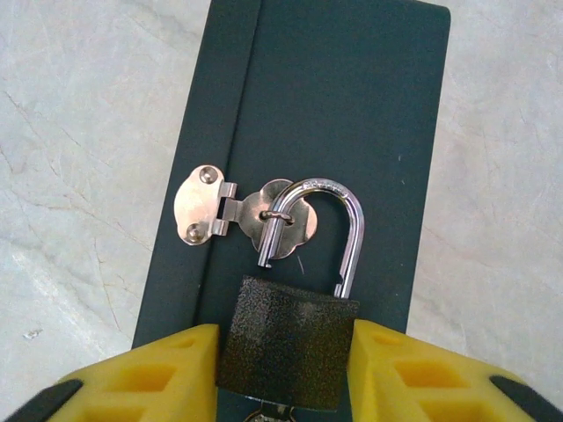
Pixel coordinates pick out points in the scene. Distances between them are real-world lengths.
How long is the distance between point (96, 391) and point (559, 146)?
0.983ft

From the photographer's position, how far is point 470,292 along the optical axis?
225 millimetres

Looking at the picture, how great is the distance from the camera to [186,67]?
236 mm

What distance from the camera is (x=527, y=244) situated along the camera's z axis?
9.05 inches

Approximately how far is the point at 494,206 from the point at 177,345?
0.232 m

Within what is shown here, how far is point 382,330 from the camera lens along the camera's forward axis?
8.4 centimetres

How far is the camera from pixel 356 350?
81mm

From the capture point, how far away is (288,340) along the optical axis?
0.269 feet

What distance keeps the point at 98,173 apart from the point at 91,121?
0.036 meters

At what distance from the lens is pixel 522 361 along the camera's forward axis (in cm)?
22.2

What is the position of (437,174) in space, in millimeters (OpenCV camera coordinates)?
(109, -26, 233)

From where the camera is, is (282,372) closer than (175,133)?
Yes

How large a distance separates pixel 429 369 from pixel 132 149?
0.216 meters

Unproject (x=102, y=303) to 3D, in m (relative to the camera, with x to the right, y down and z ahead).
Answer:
(-0.111, 0.058, 0.217)

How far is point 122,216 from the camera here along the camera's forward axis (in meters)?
0.223

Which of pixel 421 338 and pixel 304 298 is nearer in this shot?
pixel 304 298
